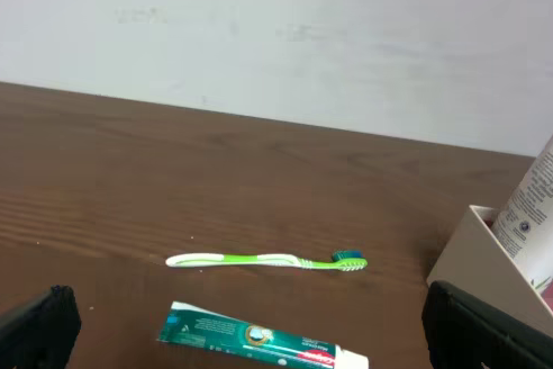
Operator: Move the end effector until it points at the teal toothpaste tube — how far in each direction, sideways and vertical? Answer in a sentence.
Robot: The gripper is lined up with the teal toothpaste tube once it moves 2.9 cm to the left and 14.2 cm down.
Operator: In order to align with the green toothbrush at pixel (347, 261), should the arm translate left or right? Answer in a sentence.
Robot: With the gripper as reference, the green toothbrush sits to the right.
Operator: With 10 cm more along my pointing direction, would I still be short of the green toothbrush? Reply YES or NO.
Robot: YES
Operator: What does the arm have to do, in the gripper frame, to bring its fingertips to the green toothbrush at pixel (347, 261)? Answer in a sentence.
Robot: The TCP reaches the green toothbrush at pixel (347, 261) after a tool-frame translation of 10.1 cm to the right, 15.7 cm down and 20.5 cm forward.
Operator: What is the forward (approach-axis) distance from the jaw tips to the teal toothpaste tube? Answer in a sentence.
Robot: Depth-wise, along the approach, the teal toothpaste tube lies in front of the fingers by 11.4 cm.
